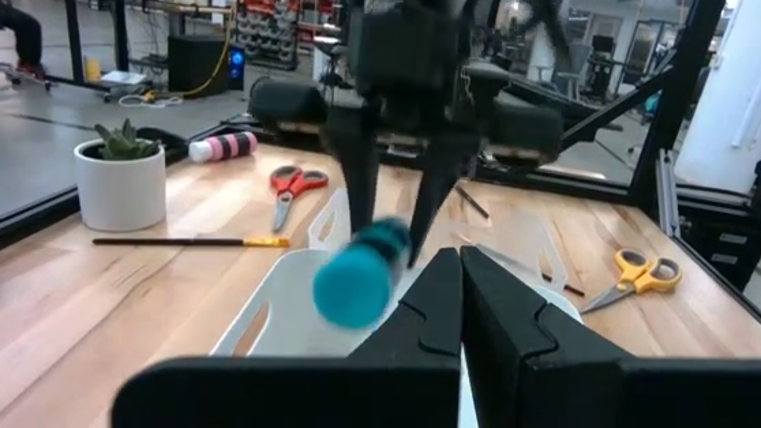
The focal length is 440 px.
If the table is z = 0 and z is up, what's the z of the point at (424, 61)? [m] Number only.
0.222
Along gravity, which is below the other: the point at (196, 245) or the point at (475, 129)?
point at (196, 245)
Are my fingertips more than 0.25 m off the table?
No
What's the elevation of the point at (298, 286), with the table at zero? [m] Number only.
0.054
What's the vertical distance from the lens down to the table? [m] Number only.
0.241
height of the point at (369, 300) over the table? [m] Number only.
0.133
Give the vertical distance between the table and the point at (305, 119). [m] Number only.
0.173
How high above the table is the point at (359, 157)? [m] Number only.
0.160
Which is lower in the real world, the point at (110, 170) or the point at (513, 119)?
point at (110, 170)
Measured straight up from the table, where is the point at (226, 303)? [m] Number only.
0.000
